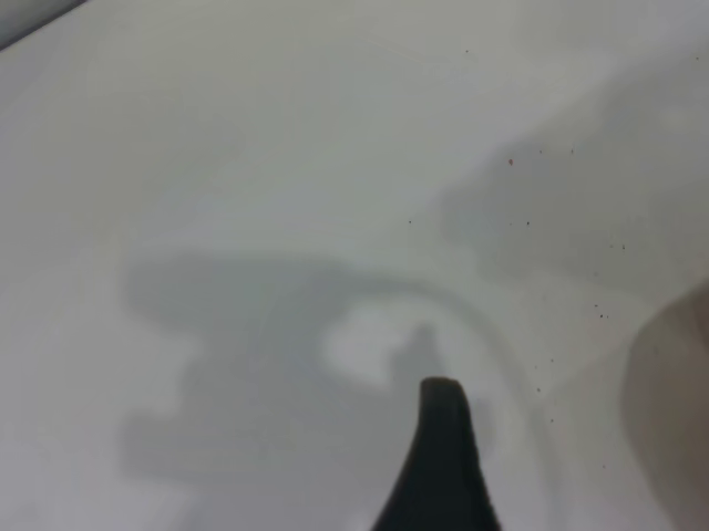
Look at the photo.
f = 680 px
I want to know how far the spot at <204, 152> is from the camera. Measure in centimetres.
30.6 cm
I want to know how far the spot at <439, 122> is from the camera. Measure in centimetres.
31.9 cm
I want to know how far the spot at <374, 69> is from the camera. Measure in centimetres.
31.8 cm
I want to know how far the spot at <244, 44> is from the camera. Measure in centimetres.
31.3 cm
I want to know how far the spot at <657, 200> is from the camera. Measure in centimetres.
32.8 cm
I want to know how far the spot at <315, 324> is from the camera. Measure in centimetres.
30.6 cm
